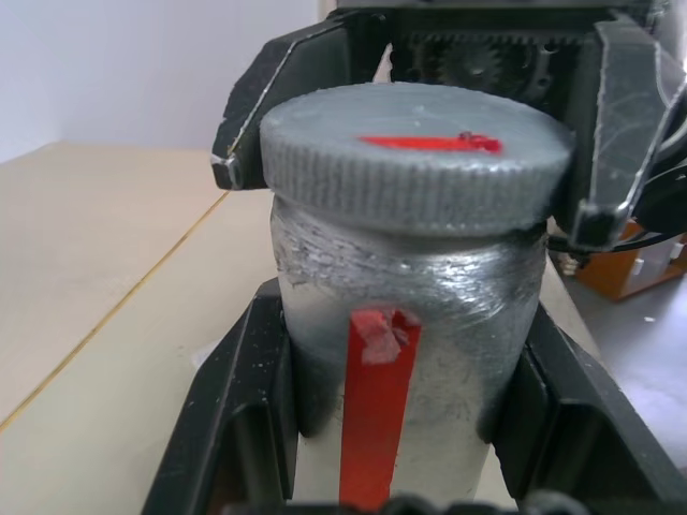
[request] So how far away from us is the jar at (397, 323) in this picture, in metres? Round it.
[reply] roughly 0.06 m
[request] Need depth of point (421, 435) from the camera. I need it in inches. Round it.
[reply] roughly 3 in
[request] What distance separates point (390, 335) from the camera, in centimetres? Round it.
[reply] roughly 6 cm
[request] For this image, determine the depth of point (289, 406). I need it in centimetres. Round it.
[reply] roughly 7 cm
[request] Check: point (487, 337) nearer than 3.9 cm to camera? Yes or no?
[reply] no
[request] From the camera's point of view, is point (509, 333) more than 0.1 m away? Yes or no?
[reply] no
